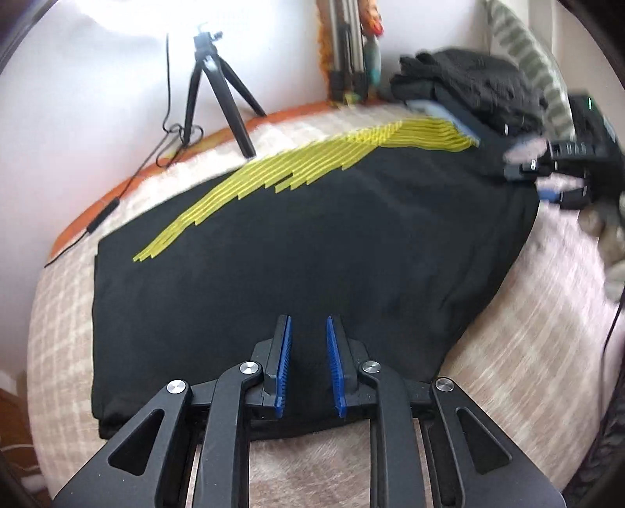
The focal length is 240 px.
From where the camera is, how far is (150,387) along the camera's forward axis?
121 mm

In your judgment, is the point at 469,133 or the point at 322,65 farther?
the point at 322,65

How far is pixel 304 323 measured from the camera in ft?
0.466

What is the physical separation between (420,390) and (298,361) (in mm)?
77

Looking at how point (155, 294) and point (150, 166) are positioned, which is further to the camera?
point (150, 166)

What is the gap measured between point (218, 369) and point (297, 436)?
0.201 ft

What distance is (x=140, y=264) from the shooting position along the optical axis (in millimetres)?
184

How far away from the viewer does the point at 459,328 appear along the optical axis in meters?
0.124

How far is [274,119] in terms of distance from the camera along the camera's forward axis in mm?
357

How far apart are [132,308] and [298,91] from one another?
43.2 centimetres

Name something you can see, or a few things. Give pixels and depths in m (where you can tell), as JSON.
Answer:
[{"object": "black tripod", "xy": [219, 90], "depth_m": 0.235}, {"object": "pale checked blanket", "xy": [527, 371]}]

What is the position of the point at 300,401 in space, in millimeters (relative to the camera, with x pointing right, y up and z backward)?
(-4, -76, -112)

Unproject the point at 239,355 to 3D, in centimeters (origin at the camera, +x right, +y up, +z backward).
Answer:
(-4.1, -5.9, -13.3)

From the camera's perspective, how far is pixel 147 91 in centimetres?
24.7

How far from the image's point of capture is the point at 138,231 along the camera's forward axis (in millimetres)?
212

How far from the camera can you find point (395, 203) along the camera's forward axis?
191 mm

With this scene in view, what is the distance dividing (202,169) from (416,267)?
26.9cm

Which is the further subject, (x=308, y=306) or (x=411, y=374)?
(x=308, y=306)
